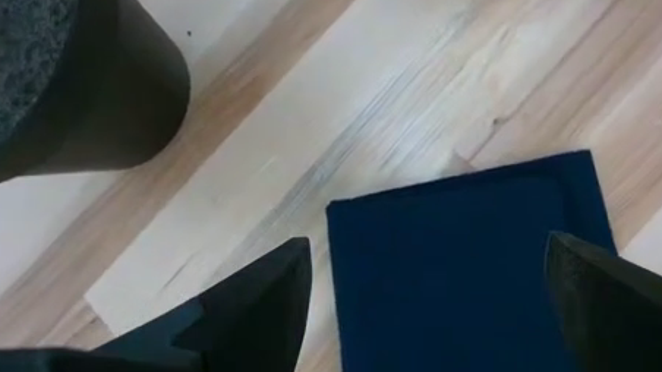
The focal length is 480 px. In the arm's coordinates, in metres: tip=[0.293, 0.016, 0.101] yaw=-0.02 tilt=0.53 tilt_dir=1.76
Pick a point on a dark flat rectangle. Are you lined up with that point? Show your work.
Dark flat rectangle: pixel (472, 300)
Going straight down, the gripper lands at: (432, 254)
Offset right in the picture ≈ 0.017 m
Offset up in the picture ≈ -0.021 m
Picture right, in the arm's axes = (cos(yaw), sin(yaw)) = (cos(-0.02), sin(-0.02)) = (1.000, -0.020)
Picture up, in the arm's axes = (-sin(yaw), cos(yaw)) = (0.020, 1.000)
Move = offset right · picture right + offset up · picture up = 0.017 · (1.000, -0.020) + (-0.021) · (0.020, 1.000) = (0.017, -0.021) m
Goal = tip + move = (0.293, 0.016) + (0.017, -0.021) = (0.310, -0.005) m
Distance to move = √(0.017² + (-0.021)²) = 0.027 m
Lined up (within 0.02 m)? 0.027 ≥ 0.02, so no
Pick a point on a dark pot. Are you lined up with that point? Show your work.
Dark pot: pixel (40, 51)
Going straight down, the gripper lands at: (432, 254)
Offset right in the picture ≈ -0.140 m
Offset up in the picture ≈ 0.072 m
Picture right, in the arm's axes = (cos(yaw), sin(yaw)) = (cos(-0.02), sin(-0.02)) = (1.000, -0.020)
Picture up, in the arm's axes = (-sin(yaw), cos(yaw)) = (0.020, 1.000)
Move = offset right · picture right + offset up · picture up = -0.140 · (1.000, -0.020) + 0.072 · (0.020, 1.000) = (-0.139, 0.075) m
Goal = tip + move = (0.293, 0.016) + (-0.139, 0.075) = (0.154, 0.091) m
Distance to move = √((-0.139)² + 0.075²) = 0.158 m
Lined up (within 0.02 m)? 0.158 ≥ 0.02, so no
